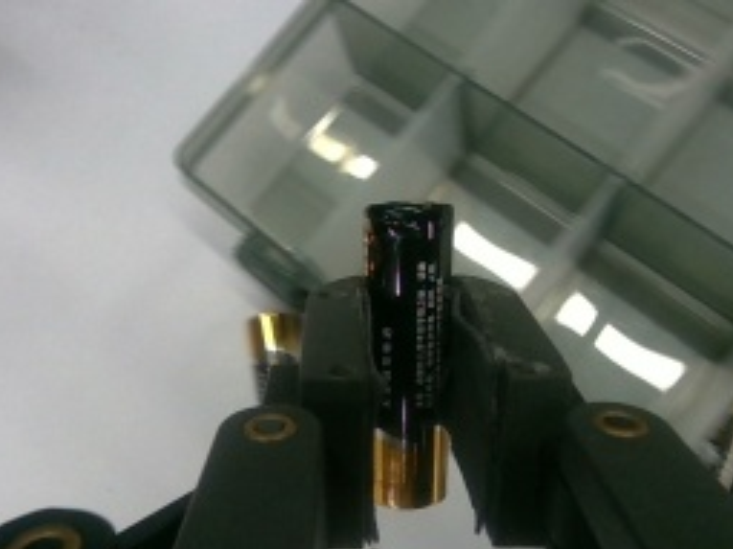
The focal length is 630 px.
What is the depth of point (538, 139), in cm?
15.6
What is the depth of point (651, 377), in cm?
17.1
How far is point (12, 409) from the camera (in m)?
0.215
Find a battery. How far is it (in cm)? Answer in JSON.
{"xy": [406, 225], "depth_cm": 10.0}
